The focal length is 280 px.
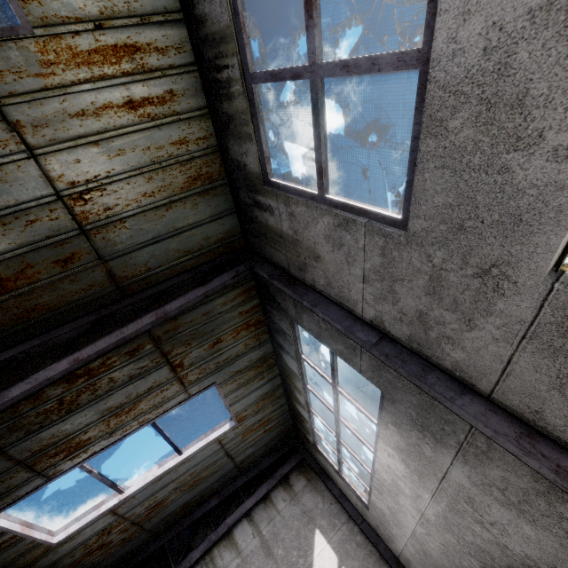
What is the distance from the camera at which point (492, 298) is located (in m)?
2.00

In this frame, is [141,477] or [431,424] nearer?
[431,424]

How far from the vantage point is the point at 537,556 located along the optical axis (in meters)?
2.95

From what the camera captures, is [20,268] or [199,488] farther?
[199,488]

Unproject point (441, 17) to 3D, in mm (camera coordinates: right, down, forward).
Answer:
(825, -1397, 1487)

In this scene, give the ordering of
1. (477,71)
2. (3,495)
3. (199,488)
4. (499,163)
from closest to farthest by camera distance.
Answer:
(477,71) < (499,163) < (3,495) < (199,488)

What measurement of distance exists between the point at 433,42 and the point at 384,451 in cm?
522

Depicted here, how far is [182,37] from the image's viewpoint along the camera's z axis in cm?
337

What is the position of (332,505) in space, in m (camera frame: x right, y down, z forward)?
(1.43, 6.57, 8.42)

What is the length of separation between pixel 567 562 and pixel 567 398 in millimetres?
2095

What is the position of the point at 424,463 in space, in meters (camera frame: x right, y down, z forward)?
(1.91, 2.44, 3.86)

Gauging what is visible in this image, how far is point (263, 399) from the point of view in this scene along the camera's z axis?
7848 mm

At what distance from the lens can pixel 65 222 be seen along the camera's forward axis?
3.60 metres

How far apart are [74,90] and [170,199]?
1501 mm

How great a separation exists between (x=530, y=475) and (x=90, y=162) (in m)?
5.60

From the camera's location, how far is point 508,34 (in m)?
1.33

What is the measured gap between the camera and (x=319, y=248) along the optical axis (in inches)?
132

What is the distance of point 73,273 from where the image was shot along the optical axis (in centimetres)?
392

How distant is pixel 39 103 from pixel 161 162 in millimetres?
1279

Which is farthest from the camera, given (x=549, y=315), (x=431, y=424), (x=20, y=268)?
(x=20, y=268)

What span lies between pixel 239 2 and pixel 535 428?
4.46m

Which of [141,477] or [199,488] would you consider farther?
[199,488]

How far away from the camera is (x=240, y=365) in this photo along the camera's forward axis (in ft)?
21.9
